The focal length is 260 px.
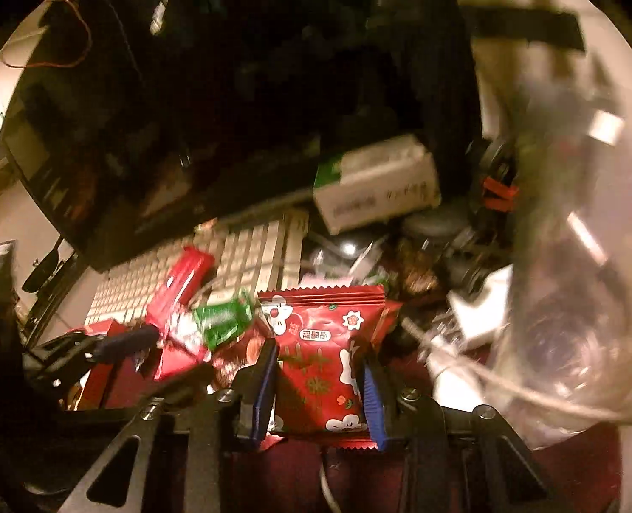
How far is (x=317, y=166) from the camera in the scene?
27.0 cm

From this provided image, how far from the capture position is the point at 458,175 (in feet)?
0.605

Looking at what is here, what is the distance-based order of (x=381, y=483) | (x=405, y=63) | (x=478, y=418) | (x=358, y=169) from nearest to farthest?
(x=478, y=418) < (x=381, y=483) < (x=405, y=63) < (x=358, y=169)

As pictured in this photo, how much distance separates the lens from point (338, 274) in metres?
0.214

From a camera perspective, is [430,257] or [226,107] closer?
[430,257]

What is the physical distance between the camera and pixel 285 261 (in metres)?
0.248

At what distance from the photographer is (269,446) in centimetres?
13.3

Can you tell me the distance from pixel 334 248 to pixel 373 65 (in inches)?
6.75

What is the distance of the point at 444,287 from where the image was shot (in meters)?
0.160

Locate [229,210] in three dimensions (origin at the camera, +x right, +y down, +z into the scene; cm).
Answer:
(-11.1, -6.0, 32.0)

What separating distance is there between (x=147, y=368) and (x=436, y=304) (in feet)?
0.963

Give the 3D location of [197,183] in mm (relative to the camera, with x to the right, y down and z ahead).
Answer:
(-145, -93, 290)

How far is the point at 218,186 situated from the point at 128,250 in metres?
0.236

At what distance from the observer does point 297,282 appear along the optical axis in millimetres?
236

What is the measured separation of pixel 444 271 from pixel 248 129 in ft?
0.743

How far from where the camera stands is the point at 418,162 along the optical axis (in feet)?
0.600

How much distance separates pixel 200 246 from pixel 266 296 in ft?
0.739

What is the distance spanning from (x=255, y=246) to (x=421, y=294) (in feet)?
0.561

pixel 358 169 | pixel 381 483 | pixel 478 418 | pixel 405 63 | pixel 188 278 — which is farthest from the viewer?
pixel 188 278

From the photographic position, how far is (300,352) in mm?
102

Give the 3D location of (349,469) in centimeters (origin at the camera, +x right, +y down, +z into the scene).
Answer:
(1.9, 11.8, 10.9)

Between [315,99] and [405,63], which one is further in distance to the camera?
[315,99]

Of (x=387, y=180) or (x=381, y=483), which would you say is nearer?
(x=381, y=483)
